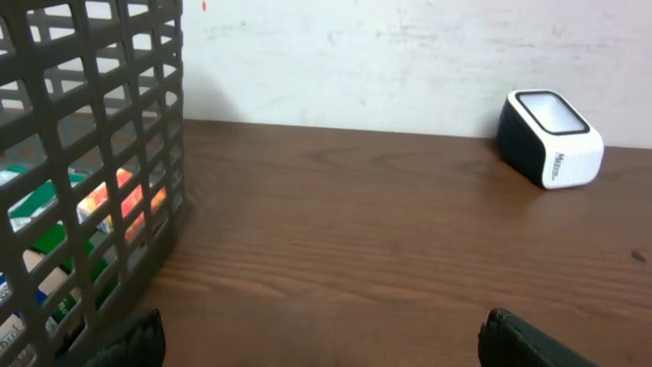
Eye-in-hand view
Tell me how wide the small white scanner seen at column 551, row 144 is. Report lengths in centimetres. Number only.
10.0

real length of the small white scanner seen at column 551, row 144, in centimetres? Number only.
14.2

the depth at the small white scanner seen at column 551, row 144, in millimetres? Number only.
457

